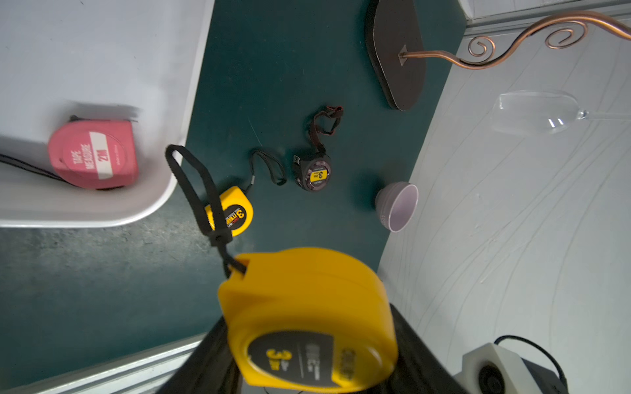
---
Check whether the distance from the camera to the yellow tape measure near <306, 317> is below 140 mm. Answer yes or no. yes
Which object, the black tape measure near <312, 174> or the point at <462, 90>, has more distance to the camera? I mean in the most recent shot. point at <462, 90>
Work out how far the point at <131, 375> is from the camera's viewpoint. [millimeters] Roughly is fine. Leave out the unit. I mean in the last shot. 302
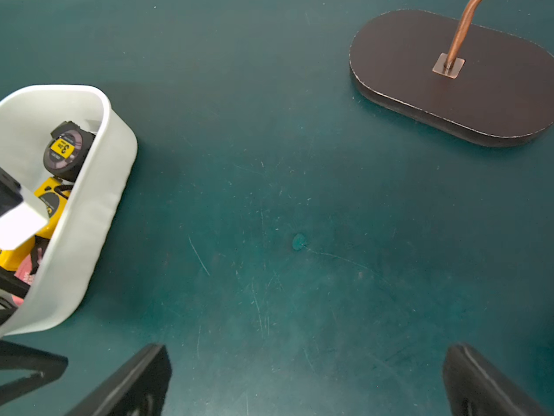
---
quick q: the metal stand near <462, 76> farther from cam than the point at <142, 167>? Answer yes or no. no
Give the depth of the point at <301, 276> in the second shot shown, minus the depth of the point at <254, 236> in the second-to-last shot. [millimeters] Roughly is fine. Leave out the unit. -73
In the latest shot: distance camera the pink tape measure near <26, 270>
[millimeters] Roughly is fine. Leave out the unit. 328
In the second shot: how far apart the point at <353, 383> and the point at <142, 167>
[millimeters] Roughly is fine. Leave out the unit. 319
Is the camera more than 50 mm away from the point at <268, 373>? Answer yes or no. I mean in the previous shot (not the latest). yes
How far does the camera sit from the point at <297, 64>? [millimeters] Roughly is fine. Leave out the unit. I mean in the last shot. 375
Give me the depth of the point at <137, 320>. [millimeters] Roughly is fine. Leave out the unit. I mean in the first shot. 287
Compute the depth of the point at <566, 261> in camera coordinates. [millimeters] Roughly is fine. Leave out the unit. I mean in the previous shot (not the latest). 437
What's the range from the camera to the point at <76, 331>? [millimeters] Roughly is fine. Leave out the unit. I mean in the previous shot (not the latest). 250
